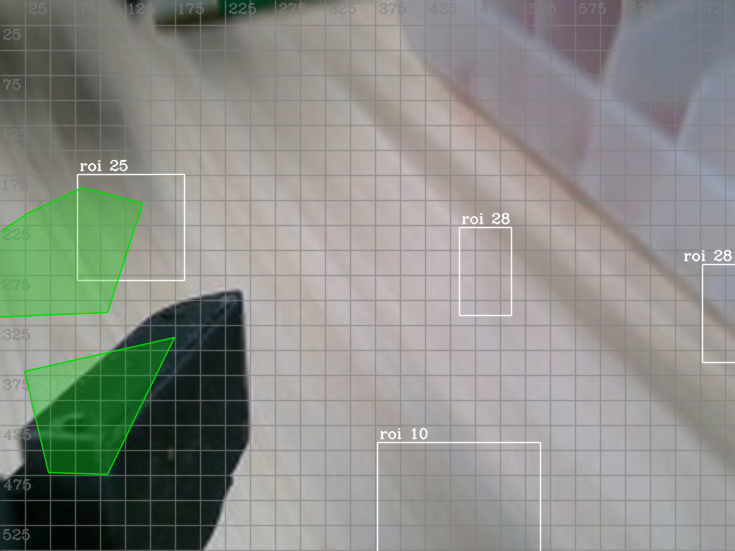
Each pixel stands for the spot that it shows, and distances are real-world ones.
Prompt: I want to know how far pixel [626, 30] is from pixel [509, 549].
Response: About 12.5 centimetres.

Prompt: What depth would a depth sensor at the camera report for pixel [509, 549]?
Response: About 15.8 centimetres.

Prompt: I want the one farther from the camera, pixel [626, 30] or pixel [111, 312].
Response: Pixel [111, 312].

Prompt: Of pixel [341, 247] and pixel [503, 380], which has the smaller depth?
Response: Pixel [503, 380].

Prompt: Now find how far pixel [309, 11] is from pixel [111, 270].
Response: About 13.5 centimetres.

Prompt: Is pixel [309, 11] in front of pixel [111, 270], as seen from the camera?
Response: No.

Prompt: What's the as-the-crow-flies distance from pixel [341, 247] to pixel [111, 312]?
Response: About 7.0 centimetres.

